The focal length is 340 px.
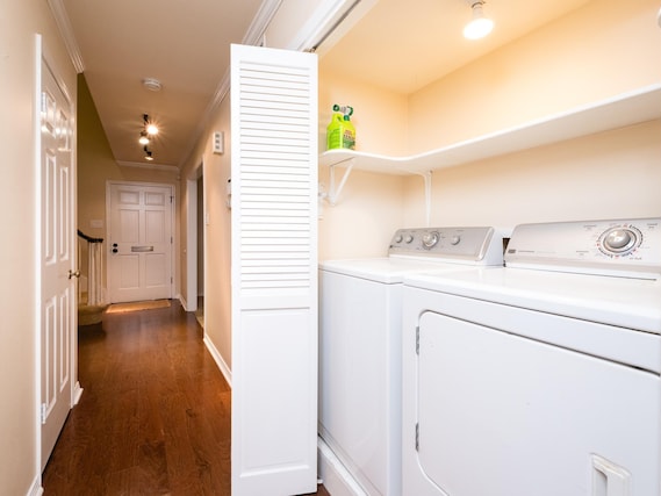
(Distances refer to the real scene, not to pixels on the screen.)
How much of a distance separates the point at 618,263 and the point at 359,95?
1.52 meters

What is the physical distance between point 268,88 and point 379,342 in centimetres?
111

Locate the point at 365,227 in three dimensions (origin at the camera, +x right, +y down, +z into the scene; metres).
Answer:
(0.21, -0.12, 2.01)

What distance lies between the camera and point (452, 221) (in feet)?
6.15

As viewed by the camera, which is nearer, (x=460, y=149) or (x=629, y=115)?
(x=629, y=115)

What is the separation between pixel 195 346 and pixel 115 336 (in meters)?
1.03

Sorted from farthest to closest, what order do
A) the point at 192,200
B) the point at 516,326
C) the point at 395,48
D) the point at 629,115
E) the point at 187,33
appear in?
the point at 192,200, the point at 187,33, the point at 395,48, the point at 629,115, the point at 516,326

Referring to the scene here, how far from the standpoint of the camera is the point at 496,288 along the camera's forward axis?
32.5 inches

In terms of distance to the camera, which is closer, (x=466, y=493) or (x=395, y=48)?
(x=466, y=493)

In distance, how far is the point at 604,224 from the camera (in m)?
1.11

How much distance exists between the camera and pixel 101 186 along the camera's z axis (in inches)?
208

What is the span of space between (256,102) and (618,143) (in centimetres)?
140

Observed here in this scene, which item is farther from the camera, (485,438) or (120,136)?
(120,136)

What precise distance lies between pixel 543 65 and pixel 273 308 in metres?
1.58

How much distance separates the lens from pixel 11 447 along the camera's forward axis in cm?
126

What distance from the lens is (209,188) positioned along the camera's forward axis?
136 inches

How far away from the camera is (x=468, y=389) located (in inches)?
34.4

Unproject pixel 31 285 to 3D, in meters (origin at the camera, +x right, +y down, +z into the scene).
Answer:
(-1.32, 0.17, 1.52)

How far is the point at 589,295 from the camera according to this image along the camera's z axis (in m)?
0.72

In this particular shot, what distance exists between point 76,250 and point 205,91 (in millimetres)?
1617

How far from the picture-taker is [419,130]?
6.89ft

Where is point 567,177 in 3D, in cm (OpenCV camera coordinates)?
(98, -29, 139)

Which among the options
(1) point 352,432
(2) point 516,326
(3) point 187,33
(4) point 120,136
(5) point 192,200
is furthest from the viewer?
(5) point 192,200
